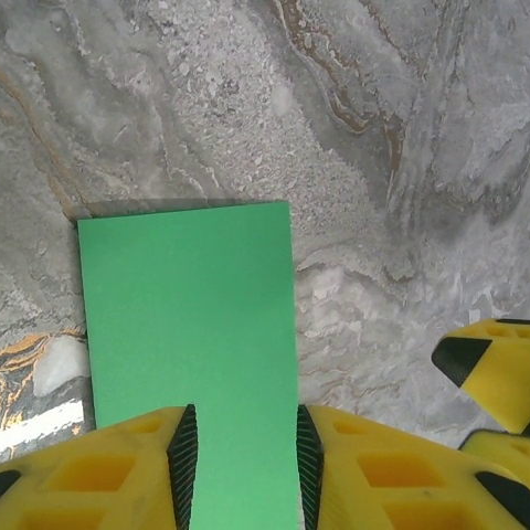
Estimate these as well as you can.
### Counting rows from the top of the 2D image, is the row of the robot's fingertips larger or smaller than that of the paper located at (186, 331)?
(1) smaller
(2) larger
2

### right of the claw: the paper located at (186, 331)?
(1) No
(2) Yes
1

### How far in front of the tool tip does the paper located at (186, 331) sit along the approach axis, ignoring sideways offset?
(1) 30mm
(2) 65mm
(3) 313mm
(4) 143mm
2

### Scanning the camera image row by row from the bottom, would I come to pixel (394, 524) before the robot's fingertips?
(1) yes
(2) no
1

